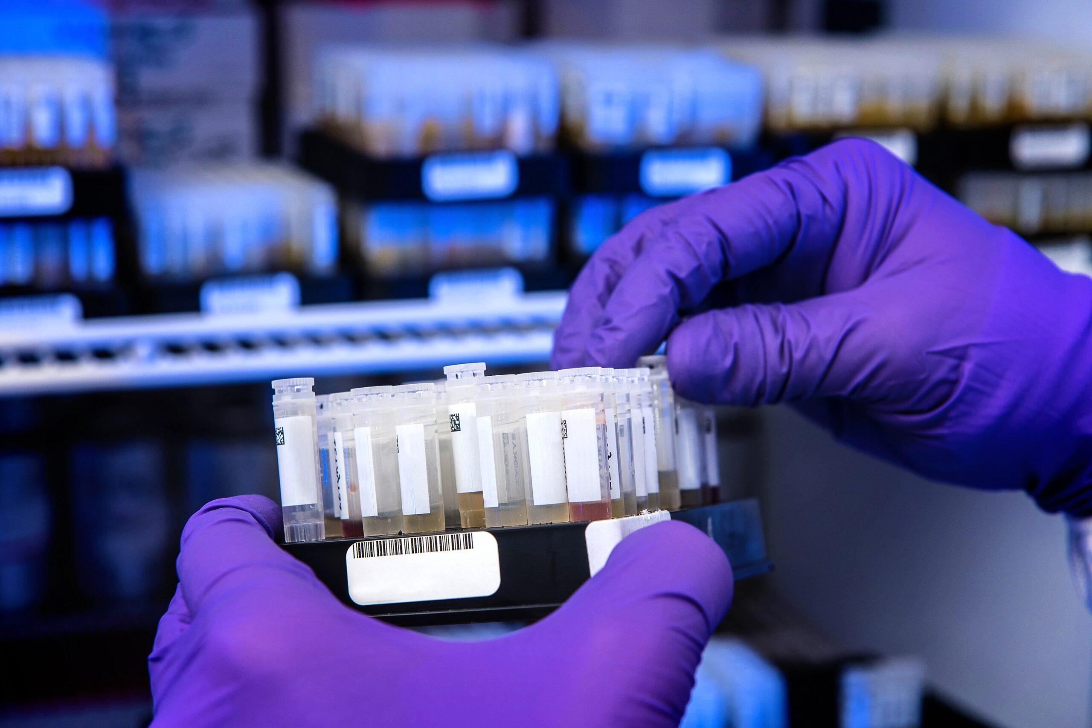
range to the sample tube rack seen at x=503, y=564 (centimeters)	35
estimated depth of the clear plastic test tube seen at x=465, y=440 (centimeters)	37
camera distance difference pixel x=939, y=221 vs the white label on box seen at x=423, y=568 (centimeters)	9
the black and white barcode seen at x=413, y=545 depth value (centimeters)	35
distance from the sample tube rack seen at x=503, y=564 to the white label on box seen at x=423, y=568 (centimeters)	2
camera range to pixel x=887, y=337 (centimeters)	41
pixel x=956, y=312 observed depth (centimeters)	42
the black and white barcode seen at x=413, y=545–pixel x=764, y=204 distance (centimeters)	14
